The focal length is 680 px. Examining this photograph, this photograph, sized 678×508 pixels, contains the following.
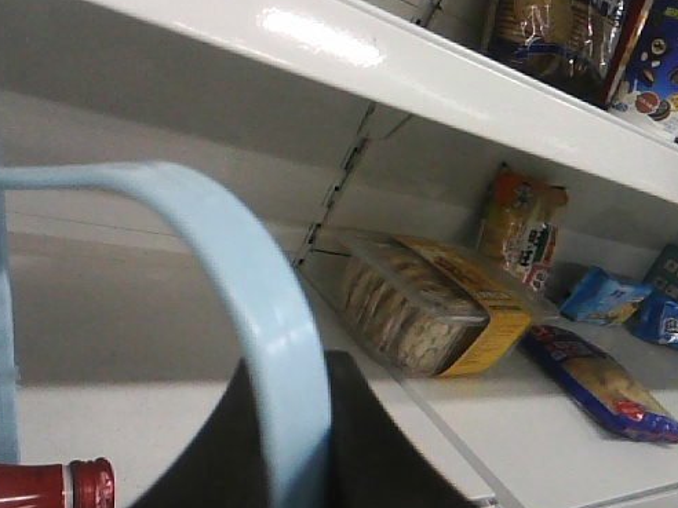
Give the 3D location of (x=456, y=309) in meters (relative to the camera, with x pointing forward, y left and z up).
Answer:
(0.637, -0.108, -0.051)

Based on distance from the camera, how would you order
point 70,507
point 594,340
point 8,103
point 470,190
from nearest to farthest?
1. point 70,507
2. point 8,103
3. point 470,190
4. point 594,340

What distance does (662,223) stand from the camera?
1.154m

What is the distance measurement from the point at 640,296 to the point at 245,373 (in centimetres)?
106.8

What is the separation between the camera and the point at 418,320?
0.614m

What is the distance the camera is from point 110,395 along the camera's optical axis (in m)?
0.452

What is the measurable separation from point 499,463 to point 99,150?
0.443 meters

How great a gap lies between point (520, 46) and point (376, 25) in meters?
0.431

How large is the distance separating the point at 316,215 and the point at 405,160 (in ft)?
0.414

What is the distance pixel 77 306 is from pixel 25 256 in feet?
0.236

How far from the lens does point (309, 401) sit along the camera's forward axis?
0.309 feet

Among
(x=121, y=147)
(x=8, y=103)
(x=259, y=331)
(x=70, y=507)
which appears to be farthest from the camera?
(x=121, y=147)

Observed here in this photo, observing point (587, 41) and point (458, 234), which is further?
point (458, 234)

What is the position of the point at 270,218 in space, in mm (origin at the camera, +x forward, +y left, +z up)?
(731, 74, 39)

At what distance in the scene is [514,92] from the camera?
307 millimetres

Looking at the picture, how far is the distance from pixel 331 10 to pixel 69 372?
0.329m

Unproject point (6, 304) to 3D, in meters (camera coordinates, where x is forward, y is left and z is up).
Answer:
(0.222, 0.111, -0.017)

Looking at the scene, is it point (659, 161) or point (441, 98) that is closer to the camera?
point (441, 98)

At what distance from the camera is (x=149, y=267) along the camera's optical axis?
623 millimetres

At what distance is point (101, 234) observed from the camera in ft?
2.051

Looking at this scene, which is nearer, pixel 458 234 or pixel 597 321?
pixel 458 234

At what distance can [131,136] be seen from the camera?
0.594m

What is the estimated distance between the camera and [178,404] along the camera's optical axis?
0.477 meters
